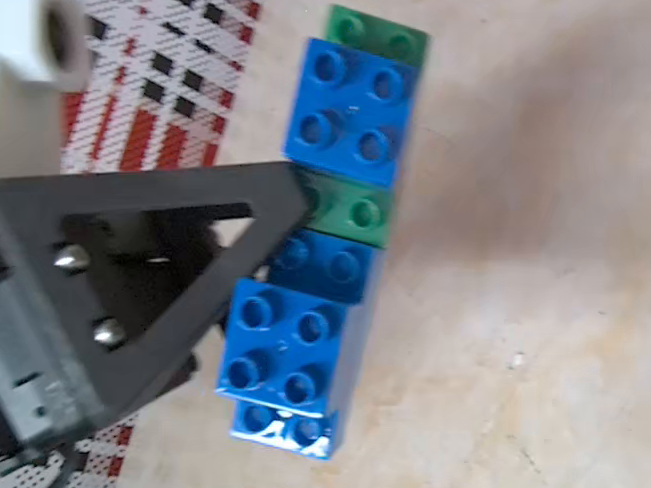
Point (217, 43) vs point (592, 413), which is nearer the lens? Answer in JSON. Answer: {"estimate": "point (592, 413)"}
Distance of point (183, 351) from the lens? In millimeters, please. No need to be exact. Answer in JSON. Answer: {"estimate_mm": 208}
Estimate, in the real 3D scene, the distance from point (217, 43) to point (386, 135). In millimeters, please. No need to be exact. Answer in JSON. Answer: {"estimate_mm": 689}
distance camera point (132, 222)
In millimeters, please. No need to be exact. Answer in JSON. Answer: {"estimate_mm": 230}
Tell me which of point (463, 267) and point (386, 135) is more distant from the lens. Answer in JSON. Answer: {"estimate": "point (463, 267)"}
